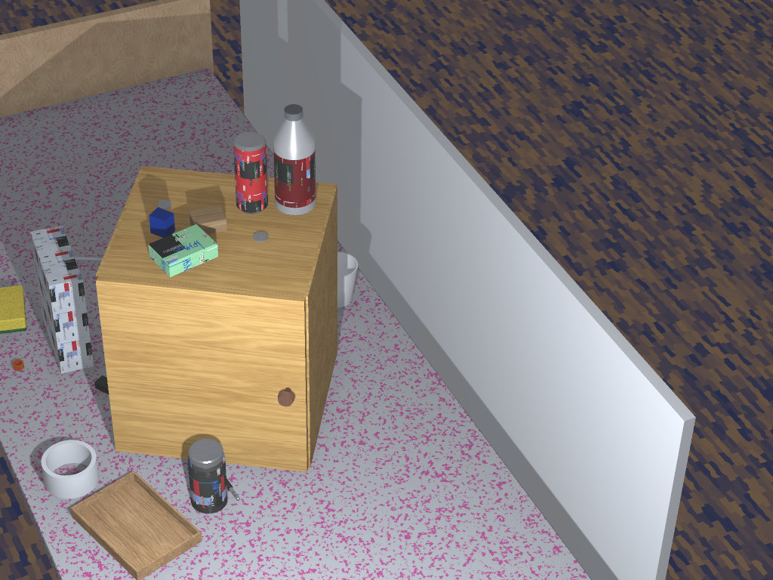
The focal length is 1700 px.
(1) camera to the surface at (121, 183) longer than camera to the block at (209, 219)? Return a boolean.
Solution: True
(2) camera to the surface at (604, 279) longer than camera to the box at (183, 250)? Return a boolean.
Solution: True
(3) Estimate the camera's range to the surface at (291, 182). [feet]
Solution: 9.1 ft.
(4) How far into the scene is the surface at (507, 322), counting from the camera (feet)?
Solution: About 9.8 ft from the camera.
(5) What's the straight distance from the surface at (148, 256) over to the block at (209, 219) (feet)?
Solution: It comes to 0.4 ft.
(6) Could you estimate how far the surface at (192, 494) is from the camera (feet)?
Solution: Roughly 9.2 ft from the viewpoint.
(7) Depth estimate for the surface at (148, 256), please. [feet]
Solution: About 9.0 ft.
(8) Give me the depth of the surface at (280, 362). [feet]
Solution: It's 9.0 ft away.
